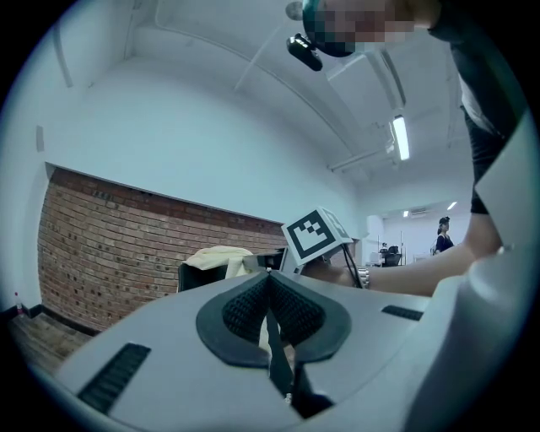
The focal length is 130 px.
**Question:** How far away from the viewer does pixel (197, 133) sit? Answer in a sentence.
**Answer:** Relative to the camera, pixel (197, 133) sits at a depth of 96.0 cm.

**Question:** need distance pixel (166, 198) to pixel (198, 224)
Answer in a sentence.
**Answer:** Going straight from pixel (166, 198) to pixel (198, 224) covers 34.8 cm.

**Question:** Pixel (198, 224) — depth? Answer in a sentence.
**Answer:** Measured from the camera, pixel (198, 224) is 101.2 cm away.

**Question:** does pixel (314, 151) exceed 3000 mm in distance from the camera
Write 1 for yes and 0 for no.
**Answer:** 0

